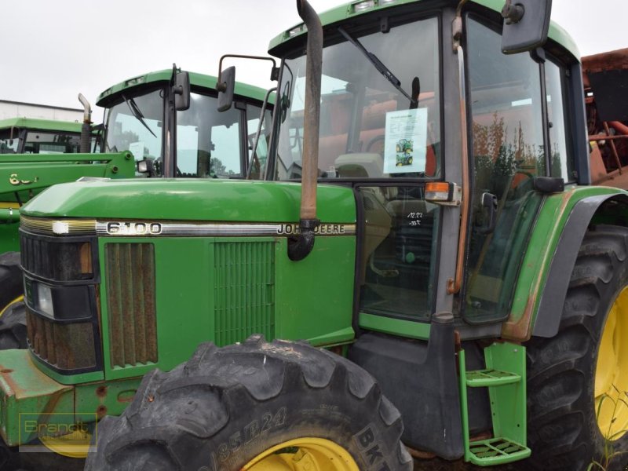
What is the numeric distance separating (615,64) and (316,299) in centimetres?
308

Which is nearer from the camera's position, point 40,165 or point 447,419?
point 447,419

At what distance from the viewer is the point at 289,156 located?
2.92 m

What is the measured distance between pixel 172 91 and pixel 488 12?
9.67 feet

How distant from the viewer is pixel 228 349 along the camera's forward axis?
1917mm

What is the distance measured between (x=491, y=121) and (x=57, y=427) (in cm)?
224

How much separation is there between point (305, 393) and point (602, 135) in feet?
12.3

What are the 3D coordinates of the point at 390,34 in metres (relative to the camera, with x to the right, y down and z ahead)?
(0.35, -0.92, 2.52)

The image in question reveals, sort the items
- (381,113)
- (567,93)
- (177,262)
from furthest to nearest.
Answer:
(567,93)
(381,113)
(177,262)

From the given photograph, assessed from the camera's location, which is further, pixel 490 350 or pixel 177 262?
pixel 490 350

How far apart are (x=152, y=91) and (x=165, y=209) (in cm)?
363

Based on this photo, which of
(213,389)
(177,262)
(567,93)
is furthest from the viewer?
(567,93)

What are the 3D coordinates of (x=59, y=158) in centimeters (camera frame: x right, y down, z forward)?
(-231, -69, 497)

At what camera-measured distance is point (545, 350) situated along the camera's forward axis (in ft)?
8.93

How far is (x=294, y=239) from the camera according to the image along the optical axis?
242 centimetres

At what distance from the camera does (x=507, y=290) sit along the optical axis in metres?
2.71

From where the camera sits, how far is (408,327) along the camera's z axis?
247 cm

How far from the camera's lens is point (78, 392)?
201 centimetres

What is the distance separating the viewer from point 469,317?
2.53 m

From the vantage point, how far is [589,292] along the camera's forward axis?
2777 millimetres

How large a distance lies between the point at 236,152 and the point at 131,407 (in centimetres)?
402

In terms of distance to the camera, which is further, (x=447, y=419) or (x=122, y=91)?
(x=122, y=91)

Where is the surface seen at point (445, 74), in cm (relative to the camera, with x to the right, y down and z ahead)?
(57, -69, 236)
